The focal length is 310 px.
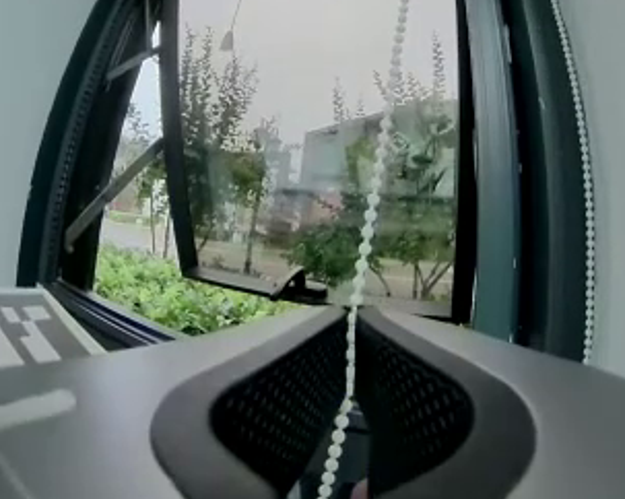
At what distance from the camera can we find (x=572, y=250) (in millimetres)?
174

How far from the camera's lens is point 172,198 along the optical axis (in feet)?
2.396

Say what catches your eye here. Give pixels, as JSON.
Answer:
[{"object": "vertical bead chain", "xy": [399, 54]}]

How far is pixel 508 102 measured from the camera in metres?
0.216

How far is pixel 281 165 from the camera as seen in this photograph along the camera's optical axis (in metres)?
0.598

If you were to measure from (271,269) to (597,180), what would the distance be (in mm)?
622

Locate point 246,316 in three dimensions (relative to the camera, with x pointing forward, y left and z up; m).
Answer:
(0.820, 0.168, -0.173)

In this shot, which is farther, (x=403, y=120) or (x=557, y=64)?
(x=403, y=120)

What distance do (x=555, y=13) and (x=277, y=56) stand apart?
47.9 centimetres

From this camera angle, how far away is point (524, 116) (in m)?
0.214

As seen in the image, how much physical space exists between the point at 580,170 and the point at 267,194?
552 mm

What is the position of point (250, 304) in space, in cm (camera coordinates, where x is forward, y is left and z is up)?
(80.5, 15.4, -13.8)

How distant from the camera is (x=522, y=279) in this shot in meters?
0.226

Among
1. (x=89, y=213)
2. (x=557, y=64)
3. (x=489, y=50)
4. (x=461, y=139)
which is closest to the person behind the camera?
(x=557, y=64)

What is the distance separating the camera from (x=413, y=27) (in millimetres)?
393

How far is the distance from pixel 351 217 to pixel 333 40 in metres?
0.329

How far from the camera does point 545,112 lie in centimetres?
17.7

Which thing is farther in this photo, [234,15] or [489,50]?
[234,15]
